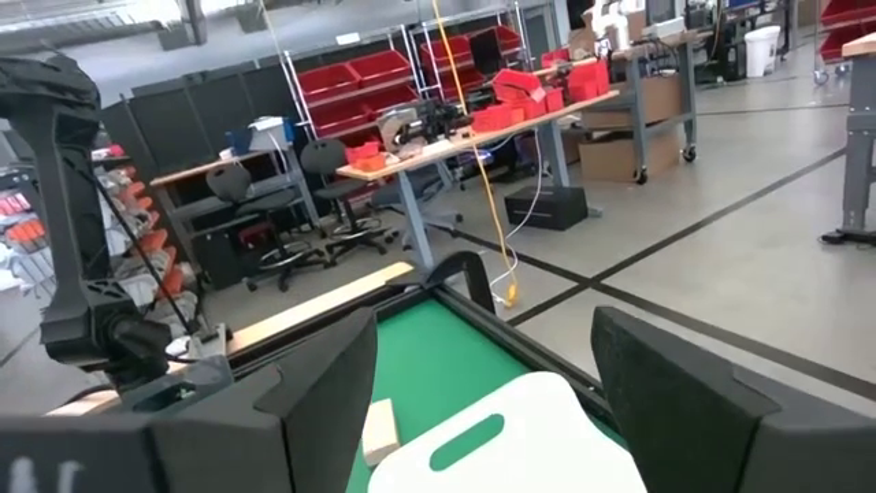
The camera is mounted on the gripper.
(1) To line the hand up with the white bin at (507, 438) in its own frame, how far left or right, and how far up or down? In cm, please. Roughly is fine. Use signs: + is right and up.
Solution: (+3, -16)
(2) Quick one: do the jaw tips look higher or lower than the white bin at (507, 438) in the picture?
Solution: higher
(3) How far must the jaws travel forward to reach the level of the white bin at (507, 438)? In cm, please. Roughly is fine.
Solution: 13
